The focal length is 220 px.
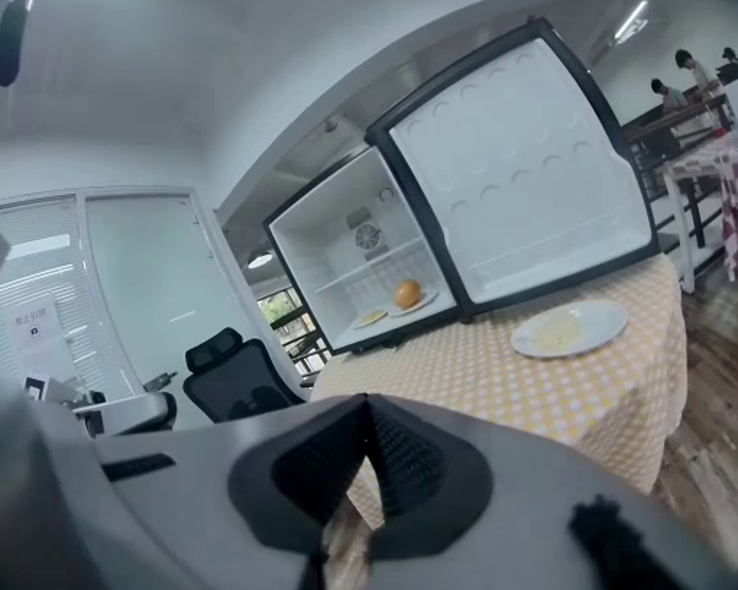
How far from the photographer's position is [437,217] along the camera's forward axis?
1.279 feet

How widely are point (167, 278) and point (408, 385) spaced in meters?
1.685

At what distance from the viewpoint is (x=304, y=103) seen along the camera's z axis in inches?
45.35

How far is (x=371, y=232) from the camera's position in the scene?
2.300 feet

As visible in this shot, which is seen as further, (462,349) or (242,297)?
(242,297)

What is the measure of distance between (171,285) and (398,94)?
385.0 cm

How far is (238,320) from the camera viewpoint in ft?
5.025

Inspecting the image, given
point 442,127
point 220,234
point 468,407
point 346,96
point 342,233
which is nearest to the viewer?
point 468,407

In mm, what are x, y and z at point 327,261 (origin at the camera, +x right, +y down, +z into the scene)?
(-149, -122, 774)

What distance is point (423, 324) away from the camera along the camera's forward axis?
533mm

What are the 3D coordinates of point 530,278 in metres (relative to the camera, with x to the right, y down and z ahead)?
(0.279, -0.027, 0.327)

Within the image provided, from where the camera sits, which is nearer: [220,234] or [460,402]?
[460,402]

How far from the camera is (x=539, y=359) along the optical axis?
256 millimetres

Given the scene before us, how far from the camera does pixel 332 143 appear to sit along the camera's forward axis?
2.722m

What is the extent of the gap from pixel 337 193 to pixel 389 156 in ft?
0.744

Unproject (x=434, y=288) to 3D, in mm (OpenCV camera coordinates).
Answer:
(205, -19, 663)

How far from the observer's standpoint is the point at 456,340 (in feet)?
1.444

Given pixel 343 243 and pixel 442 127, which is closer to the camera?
pixel 442 127

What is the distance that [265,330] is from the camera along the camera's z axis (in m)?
1.584

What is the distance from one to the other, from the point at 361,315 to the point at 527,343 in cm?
55.7

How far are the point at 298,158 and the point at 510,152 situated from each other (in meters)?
3.175

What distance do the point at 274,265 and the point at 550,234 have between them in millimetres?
3412

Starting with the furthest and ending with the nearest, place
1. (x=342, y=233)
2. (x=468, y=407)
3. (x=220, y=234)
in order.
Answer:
(x=220, y=234), (x=342, y=233), (x=468, y=407)
